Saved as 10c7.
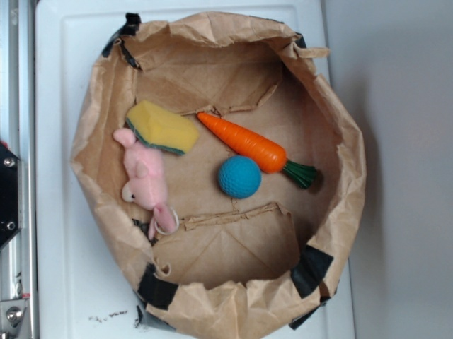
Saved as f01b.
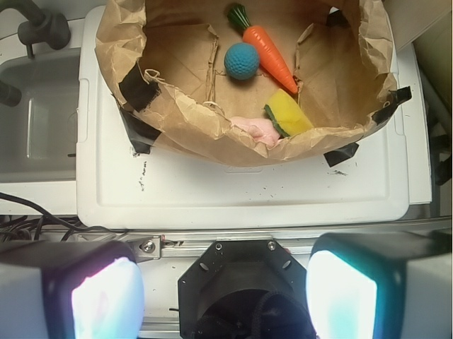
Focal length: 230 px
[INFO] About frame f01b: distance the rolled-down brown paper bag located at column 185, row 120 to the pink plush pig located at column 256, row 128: 10.4 cm
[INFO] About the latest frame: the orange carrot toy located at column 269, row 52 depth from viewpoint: 27.1 cm
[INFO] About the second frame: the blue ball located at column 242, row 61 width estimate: 4.0 cm
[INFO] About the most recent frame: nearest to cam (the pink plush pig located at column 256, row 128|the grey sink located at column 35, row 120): the pink plush pig
